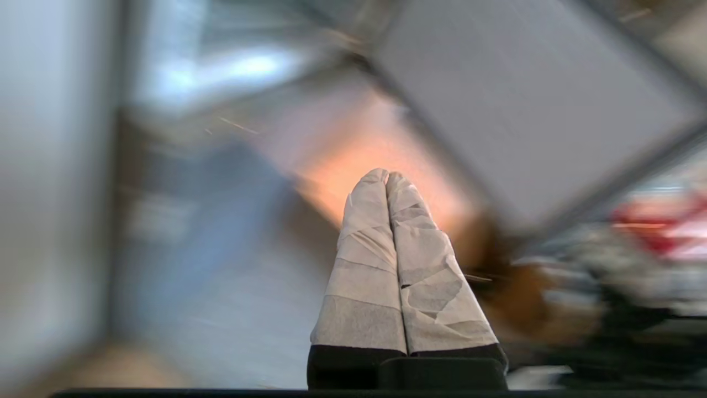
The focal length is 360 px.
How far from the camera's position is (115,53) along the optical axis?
1.239ft

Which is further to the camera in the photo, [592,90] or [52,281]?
[592,90]

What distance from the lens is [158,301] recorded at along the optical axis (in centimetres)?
78.5

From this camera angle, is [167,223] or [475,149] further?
[475,149]

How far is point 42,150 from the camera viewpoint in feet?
1.29

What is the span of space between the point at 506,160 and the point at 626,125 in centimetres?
21.8

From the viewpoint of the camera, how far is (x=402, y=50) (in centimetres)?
76.6

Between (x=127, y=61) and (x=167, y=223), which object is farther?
(x=167, y=223)

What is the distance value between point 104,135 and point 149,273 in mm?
303

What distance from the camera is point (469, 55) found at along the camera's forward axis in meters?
0.73

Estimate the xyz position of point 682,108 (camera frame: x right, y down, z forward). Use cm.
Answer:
(59.1, -16.2, 64.2)

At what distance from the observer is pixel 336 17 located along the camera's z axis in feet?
2.53

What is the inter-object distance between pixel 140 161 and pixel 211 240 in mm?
394

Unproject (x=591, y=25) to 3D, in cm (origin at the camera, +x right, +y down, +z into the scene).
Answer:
(42.6, -30.5, 63.6)

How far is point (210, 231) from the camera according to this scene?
754mm

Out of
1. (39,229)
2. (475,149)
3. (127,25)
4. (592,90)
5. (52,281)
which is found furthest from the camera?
(475,149)

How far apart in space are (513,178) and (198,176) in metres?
0.65

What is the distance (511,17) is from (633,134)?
1.054ft

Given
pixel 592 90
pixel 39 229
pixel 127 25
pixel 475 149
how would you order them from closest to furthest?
pixel 127 25 < pixel 39 229 < pixel 592 90 < pixel 475 149

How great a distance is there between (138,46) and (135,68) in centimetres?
2.4

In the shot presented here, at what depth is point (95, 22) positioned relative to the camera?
346 millimetres

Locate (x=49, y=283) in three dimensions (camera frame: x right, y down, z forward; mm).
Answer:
(-444, 125, 547)

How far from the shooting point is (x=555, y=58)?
26.68 inches
